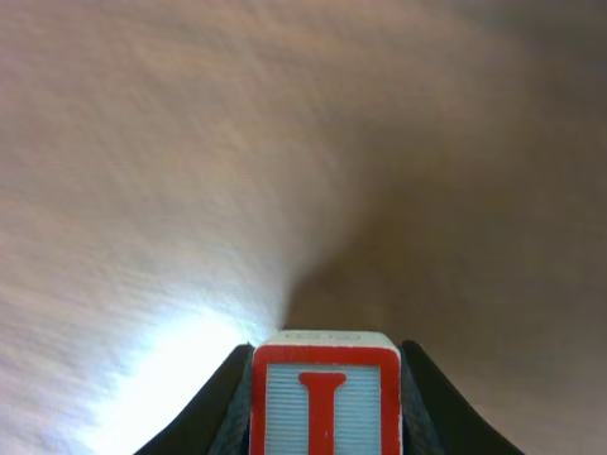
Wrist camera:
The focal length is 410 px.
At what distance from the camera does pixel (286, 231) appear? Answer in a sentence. It's about 4.5 inches away.
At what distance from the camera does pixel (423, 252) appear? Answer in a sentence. It's about 4.3 inches away.
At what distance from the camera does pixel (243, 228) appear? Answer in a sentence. It's about 4.6 inches away.
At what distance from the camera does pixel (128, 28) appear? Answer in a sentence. It's about 4.6 inches away.
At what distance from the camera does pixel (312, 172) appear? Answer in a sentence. It's about 4.5 inches away.
